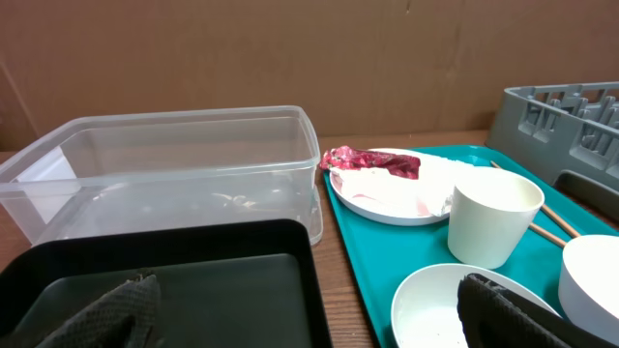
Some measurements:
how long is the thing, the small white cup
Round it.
Roughly 10 cm at its longest.
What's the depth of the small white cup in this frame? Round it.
Around 28 cm.
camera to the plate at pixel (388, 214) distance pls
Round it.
It's 36 cm away.
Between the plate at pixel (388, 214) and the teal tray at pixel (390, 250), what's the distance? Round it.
I'd say 4 cm.
